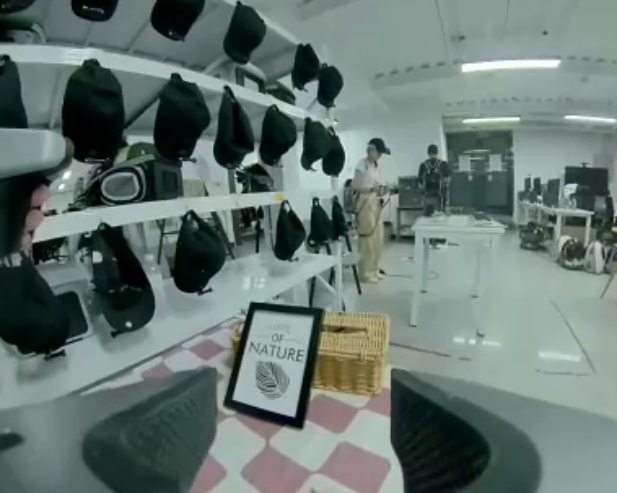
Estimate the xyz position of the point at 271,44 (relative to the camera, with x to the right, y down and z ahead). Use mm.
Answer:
(-187, -1063, 1073)

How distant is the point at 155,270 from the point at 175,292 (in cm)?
33.6

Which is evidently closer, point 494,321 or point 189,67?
point 189,67

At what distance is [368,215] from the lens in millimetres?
2521

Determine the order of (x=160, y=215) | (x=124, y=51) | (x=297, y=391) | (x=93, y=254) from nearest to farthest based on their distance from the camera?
(x=297, y=391) → (x=93, y=254) → (x=160, y=215) → (x=124, y=51)

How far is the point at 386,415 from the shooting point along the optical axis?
340 mm

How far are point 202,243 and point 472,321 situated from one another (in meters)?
1.97

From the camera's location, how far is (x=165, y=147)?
602mm

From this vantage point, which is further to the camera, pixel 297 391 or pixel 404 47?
pixel 404 47

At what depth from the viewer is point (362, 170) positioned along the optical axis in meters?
2.48

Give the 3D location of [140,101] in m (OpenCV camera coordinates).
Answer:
(-0.604, -0.535, 0.710)

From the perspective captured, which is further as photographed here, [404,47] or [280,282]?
[404,47]

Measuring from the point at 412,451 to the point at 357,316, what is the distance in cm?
41.2

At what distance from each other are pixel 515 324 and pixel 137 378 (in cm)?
225.4

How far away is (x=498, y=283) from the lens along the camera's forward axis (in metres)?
2.25

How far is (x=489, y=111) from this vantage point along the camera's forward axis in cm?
359.0

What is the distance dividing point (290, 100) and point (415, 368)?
173.7 cm

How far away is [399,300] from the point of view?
7.137ft

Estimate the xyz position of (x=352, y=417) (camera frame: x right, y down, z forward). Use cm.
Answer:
(7.4, 27.7, 34.6)

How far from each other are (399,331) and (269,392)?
1558 mm

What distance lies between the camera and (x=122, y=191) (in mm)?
716

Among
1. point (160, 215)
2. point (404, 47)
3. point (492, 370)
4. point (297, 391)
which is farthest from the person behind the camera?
point (404, 47)

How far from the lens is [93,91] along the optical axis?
354mm
